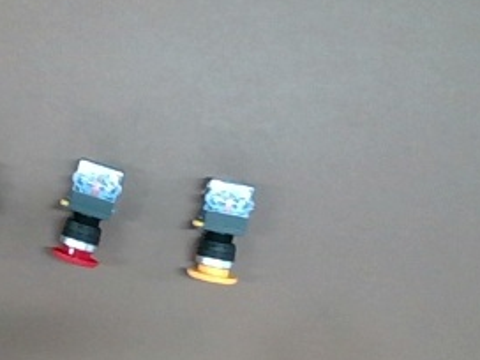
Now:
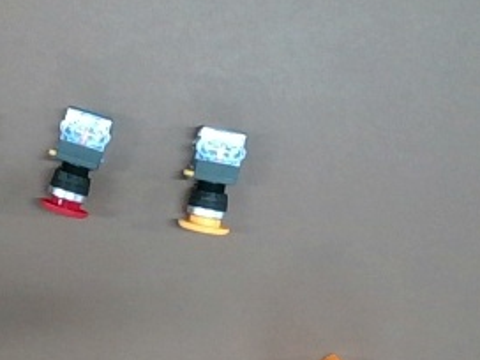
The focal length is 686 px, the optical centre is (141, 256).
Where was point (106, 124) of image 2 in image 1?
[117, 176]
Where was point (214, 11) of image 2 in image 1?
[222, 67]
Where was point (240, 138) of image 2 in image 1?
[248, 190]
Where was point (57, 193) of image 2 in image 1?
[68, 242]
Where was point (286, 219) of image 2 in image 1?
[292, 268]
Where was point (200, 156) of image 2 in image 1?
[209, 207]
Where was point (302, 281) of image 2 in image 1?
[308, 329]
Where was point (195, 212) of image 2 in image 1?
[203, 262]
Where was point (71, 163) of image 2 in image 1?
[82, 213]
